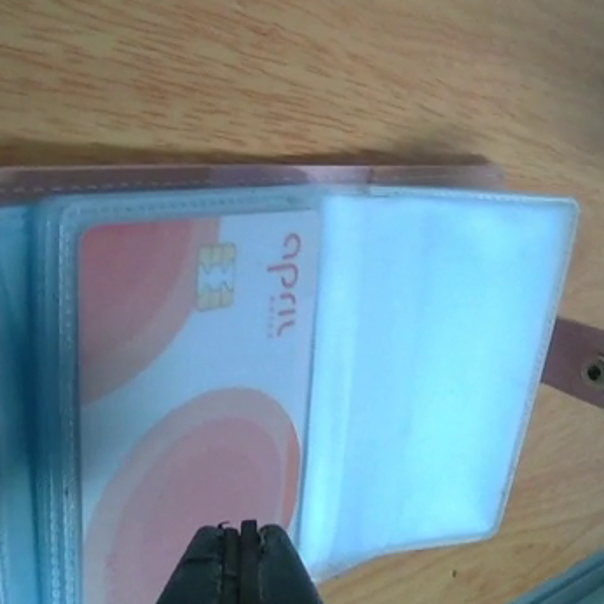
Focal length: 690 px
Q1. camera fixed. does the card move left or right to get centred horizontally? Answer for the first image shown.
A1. right

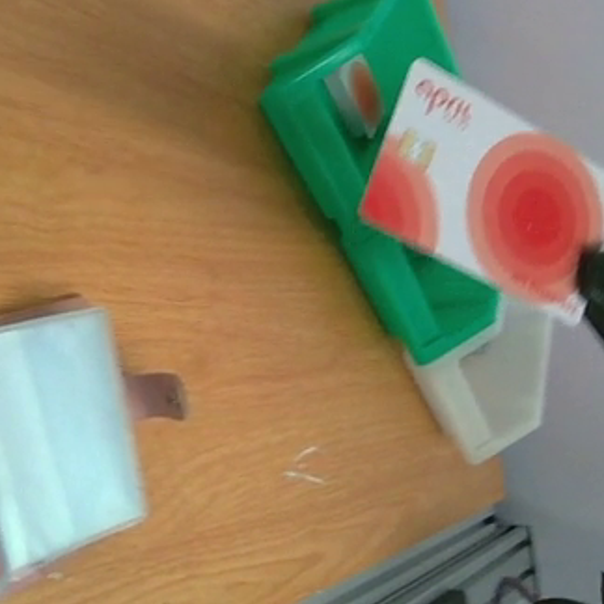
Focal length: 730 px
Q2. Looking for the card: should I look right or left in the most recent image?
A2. right

